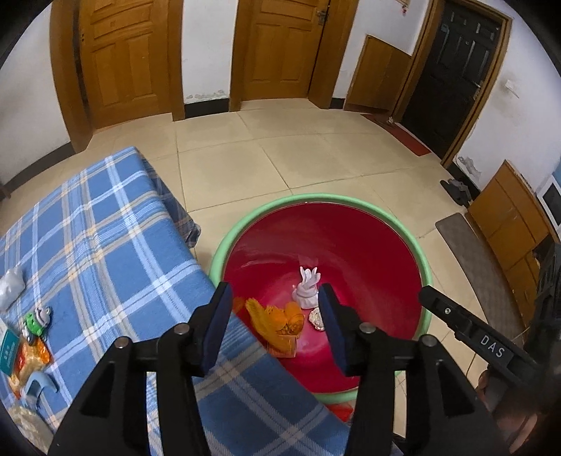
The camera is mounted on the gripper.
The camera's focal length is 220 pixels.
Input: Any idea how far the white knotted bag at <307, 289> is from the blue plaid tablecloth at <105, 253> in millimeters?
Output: around 344 mm
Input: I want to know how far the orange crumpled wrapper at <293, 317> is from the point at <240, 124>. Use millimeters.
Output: around 1406 mm
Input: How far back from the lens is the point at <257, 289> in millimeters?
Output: around 385 mm
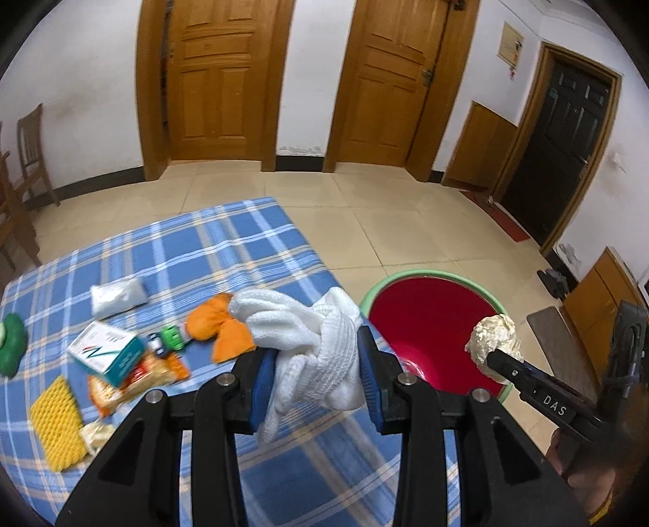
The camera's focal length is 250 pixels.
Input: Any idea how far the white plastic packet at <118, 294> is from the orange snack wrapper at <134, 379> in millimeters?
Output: around 99 mm
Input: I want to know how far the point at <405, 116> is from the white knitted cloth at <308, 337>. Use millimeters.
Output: around 2284 mm
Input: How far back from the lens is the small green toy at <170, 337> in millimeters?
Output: around 186 mm
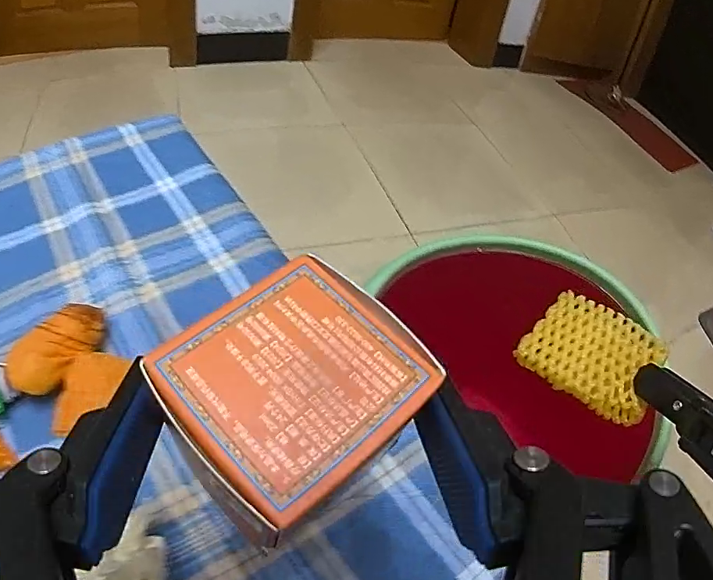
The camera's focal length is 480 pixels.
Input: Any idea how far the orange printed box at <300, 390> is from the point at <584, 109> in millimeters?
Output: around 2333 mm
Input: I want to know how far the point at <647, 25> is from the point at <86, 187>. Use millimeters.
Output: around 2805 mm
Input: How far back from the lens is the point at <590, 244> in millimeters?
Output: around 1287 mm
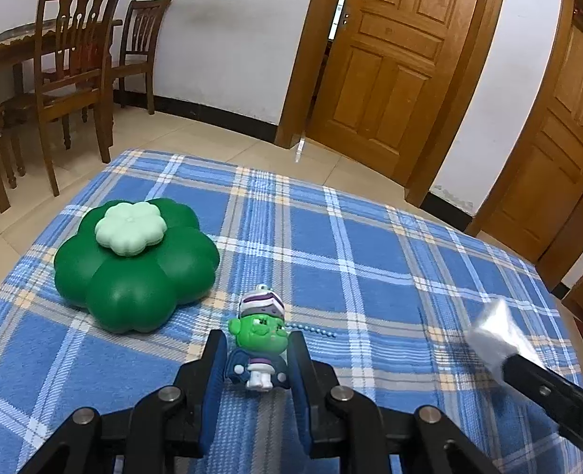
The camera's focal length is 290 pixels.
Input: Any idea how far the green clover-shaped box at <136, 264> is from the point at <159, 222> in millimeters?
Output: around 25 mm
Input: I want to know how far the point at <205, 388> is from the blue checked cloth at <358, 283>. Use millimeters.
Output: around 144 mm
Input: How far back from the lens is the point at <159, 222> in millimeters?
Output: around 139 mm
